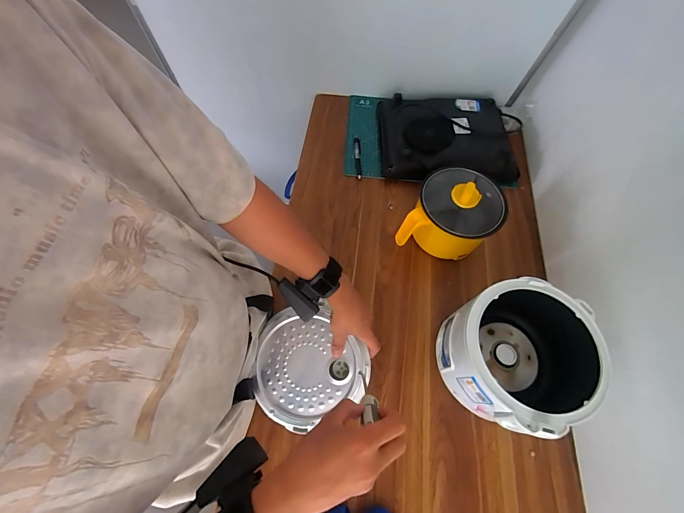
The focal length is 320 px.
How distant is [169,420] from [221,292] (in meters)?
0.13

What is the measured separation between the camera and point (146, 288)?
0.26 meters

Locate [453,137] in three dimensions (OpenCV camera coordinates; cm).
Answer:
(28.8, -30.8, 81.6)

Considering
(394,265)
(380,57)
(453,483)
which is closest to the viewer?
(453,483)

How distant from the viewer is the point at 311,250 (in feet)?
1.39

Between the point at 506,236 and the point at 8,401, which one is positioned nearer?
the point at 8,401

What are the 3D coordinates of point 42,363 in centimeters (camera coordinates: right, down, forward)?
(-17.5, 6.2, 18.5)

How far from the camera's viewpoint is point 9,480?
0.587ft

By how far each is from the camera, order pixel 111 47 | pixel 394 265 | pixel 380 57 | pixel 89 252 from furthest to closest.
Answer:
pixel 380 57, pixel 394 265, pixel 111 47, pixel 89 252

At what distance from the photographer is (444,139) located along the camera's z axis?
0.81 m

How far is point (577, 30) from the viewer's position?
716 mm

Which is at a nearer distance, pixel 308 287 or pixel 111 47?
pixel 111 47

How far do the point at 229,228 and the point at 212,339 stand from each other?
0.449 feet

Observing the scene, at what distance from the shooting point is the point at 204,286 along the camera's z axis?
33.3 centimetres

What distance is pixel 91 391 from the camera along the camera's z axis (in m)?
0.22

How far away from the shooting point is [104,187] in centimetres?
21.3

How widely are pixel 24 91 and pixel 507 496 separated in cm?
77.2

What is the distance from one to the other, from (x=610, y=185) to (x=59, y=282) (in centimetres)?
99.1

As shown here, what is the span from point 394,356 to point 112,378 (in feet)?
1.61

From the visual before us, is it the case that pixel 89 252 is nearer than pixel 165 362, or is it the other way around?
pixel 89 252

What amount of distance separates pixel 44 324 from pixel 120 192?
0.316 feet

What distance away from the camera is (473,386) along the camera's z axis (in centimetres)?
48.1

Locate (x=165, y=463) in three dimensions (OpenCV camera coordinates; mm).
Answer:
(-161, 188, 292)
